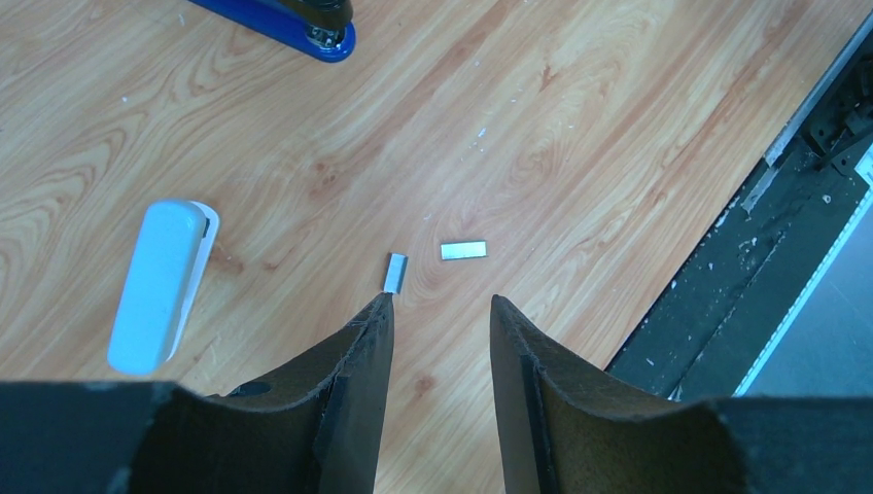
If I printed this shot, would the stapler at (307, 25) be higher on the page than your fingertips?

Yes.

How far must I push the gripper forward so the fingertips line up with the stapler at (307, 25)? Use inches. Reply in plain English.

The remaining forward travel before the fingers are even with the stapler at (307, 25) is 8.9 inches.

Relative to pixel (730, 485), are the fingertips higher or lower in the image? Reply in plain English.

In the image, the fingertips appear higher than pixel (730, 485).

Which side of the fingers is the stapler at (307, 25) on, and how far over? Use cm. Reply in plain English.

The left/right displacement of the stapler at (307, 25) relative to the tool tip is 9.2 centimetres left.

